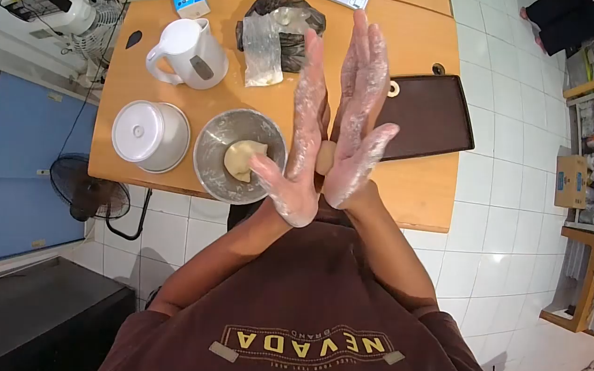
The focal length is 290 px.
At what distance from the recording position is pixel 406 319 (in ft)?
0.94

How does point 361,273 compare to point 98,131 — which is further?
point 98,131

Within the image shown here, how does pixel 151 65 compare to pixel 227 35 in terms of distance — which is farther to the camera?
pixel 227 35

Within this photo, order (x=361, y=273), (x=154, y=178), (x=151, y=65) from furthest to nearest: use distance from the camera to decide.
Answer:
(x=154, y=178) → (x=151, y=65) → (x=361, y=273)

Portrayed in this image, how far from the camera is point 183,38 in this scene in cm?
57.5

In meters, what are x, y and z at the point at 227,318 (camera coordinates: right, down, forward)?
(-0.067, 0.133, 0.259)

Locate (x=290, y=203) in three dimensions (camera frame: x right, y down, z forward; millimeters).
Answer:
(-5, 15, 242)

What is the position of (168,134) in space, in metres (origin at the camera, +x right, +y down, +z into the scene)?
(-0.329, -0.131, 0.680)

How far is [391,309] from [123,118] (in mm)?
750

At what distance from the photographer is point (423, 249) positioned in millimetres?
1457

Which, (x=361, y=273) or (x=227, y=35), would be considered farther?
(x=227, y=35)

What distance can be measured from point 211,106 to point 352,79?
0.63m

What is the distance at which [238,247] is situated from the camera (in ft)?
1.03

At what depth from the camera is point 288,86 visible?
0.79 meters

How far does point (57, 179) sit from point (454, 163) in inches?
64.41

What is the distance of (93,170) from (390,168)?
930mm

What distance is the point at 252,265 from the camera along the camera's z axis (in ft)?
1.19

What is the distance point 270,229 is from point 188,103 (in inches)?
24.69

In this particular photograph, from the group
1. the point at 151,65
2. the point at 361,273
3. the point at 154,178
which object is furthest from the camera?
the point at 154,178

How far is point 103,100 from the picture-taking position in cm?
79.0

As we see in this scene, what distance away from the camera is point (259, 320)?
0.862 feet

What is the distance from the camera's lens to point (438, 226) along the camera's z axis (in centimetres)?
79.0

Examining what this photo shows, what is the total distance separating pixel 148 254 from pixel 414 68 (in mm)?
1613
